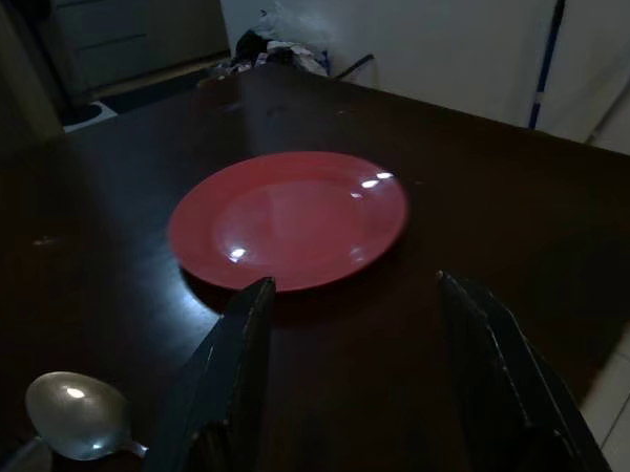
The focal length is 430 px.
Q: the depth at the spot at pixel (x=566, y=30)? Answer in mm. Digits only.
A: 1026
Q: How far is the spoon at (x=77, y=415) from where the picture was taken? Answer in mm. Digits only.
A: 224
Q: Along the viewing direction, how far away is the spot at pixel (x=548, y=57)? Answer in mm. Digits only.
A: 1079
Q: How far away does the spot at pixel (x=513, y=405) sit from the point where this was shot? Answer in mm. Digits only.
A: 69
Q: How far is the spot at pixel (x=230, y=341) away from the spot at pixel (x=513, y=405)? Answer in mm. Digits only.
A: 50
